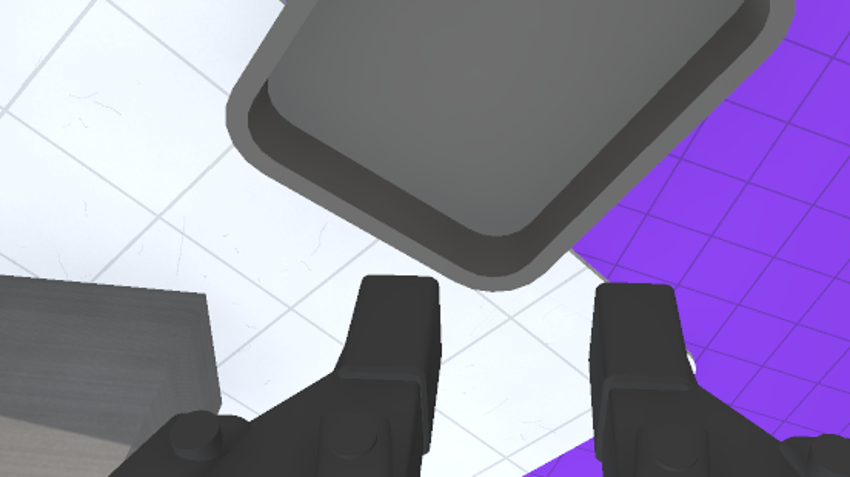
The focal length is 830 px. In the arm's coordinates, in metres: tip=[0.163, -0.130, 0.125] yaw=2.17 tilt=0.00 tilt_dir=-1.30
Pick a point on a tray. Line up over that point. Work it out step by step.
Tray: pixel (508, 23)
Spot straight below the gripper: (526, 9)
Gap right in the image: about -0.004 m
Gap up in the image: about -0.004 m
Image right, in the arm's axes = (cos(yaw), sin(yaw)) = (cos(2.17), sin(2.17)) = (-0.564, 0.826)
Image up, in the arm's axes = (-sin(yaw), cos(yaw)) = (-0.826, -0.564)
Move = gap right * image right + gap up * image up = -0.004 * (-0.564, 0.826) + (-0.004) * (-0.826, -0.564) = (0.006, -0.001) m
New position = tip + move = (0.163, -0.130) + (0.006, -0.001) = (0.169, -0.131) m
Distance to move = sqrt(0.006^2 + (-0.001)^2) = 0.006 m
Lined up already (within 0.02 m)? 0.006 < 0.02, so yes
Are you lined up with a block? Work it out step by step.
Block: pixel (56, 399)
Spot straight below the gripper: (526, 9)
Gap right in the image: about -0.113 m
Gap up in the image: about -0.091 m
Image right, in the arm's axes = (cos(yaw), sin(yaw)) = (cos(2.17), sin(2.17)) = (-0.564, 0.826)
Image up, in the arm's axes = (-sin(yaw), cos(yaw)) = (-0.826, -0.564)
Move = gap right * image right + gap up * image up = -0.113 * (-0.564, 0.826) + (-0.091) * (-0.826, -0.564) = (0.139, -0.042) m
New position = tip + move = (0.163, -0.130) + (0.139, -0.042) = (0.302, -0.172) m
Distance to move = sqrt(0.139^2 + (-0.042)^2) = 0.145 m
Lined up (within 0.02 m)? 0.145 >= 0.02, so no
